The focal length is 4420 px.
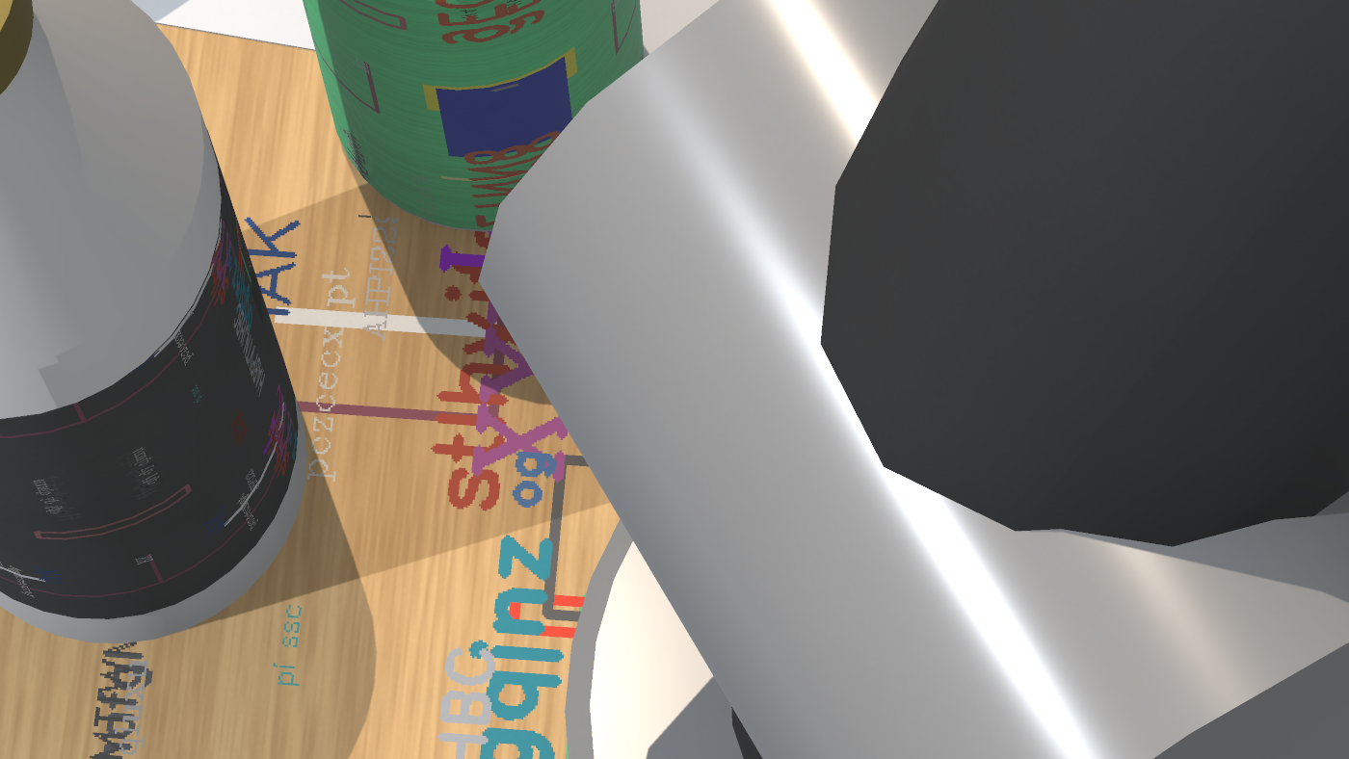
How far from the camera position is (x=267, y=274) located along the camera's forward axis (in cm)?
73.6

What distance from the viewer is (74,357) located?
0.592m

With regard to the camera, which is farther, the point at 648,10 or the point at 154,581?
the point at 648,10

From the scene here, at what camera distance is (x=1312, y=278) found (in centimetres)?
44.6

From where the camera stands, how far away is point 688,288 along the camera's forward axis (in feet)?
1.696

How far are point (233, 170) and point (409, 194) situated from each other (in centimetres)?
3.6

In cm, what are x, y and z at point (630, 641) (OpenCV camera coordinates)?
(-0.7, 4.0, 67.8)

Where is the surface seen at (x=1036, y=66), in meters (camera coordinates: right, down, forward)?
(0.037, -0.032, 0.453)

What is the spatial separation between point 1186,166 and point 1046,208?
23 millimetres

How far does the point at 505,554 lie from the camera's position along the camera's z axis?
72.0cm

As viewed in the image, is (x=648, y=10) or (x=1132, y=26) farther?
(x=648, y=10)

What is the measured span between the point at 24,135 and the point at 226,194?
66 mm

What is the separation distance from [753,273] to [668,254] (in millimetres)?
11

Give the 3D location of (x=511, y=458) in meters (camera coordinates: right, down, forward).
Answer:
(-0.027, 0.013, 0.725)

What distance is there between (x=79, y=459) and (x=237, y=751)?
0.097 meters

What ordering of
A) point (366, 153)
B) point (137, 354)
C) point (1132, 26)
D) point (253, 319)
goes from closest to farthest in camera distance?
1. point (1132, 26)
2. point (137, 354)
3. point (253, 319)
4. point (366, 153)

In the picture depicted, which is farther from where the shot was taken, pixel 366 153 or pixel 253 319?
pixel 366 153

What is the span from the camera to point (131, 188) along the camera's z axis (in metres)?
0.582

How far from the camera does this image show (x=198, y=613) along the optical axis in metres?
0.712

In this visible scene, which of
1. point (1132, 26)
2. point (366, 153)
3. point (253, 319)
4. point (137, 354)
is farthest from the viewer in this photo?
point (366, 153)

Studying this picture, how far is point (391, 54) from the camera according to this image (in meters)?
0.666

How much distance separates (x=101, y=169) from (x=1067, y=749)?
0.526 feet

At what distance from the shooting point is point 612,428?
1.754 feet
